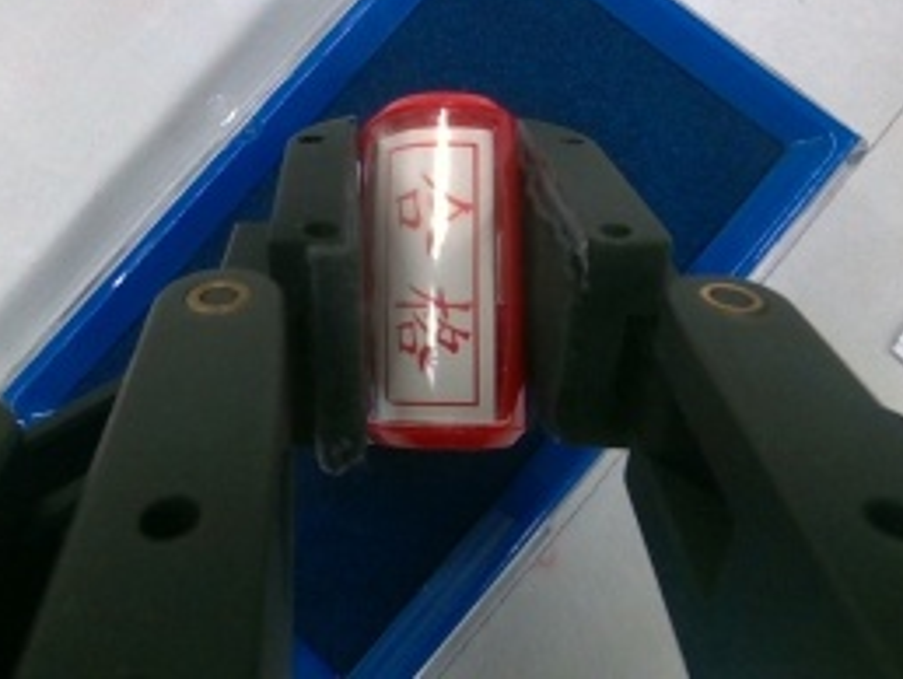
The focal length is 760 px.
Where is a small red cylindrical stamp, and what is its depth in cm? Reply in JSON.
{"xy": [439, 166], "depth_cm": 10.2}
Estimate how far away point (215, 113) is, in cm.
15.1
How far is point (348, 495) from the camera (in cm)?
12.5
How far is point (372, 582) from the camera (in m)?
0.123
